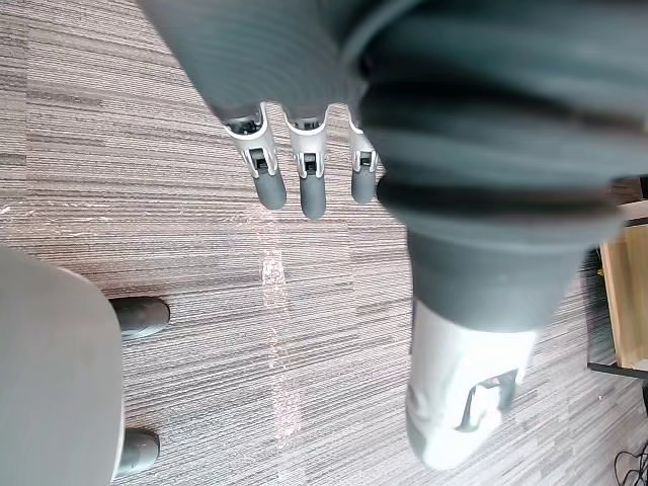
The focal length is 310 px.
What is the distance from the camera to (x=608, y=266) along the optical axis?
1.099 m

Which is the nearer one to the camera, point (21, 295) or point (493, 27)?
point (493, 27)

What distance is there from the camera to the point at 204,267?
1.772 ft

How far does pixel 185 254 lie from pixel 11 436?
1.302 feet

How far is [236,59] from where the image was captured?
0.222 ft

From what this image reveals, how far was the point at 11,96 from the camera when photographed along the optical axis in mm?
431

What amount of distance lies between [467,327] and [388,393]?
2.425ft

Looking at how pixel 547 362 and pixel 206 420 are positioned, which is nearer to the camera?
pixel 206 420

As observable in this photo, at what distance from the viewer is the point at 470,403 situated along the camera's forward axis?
0.224 feet

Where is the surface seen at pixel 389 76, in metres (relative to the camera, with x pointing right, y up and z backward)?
(0.010, 0.030, -0.052)

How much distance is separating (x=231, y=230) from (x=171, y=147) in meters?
0.171

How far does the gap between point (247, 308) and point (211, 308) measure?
0.064 metres

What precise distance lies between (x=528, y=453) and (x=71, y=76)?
1474 mm

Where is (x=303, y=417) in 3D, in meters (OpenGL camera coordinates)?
(-0.058, -0.332, -0.610)

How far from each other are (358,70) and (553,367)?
4.625ft

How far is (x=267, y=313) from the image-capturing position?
1.938 ft

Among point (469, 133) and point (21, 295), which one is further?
point (21, 295)

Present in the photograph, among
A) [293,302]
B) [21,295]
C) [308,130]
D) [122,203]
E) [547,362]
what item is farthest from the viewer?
[547,362]

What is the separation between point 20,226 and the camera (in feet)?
1.397

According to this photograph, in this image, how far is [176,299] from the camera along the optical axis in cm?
51.6

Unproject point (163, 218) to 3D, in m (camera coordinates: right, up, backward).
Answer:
(-0.283, 0.056, -0.513)

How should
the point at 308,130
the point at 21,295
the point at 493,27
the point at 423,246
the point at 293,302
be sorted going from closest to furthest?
1. the point at 493,27
2. the point at 423,246
3. the point at 308,130
4. the point at 21,295
5. the point at 293,302

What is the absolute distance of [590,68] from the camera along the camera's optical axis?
4.0cm
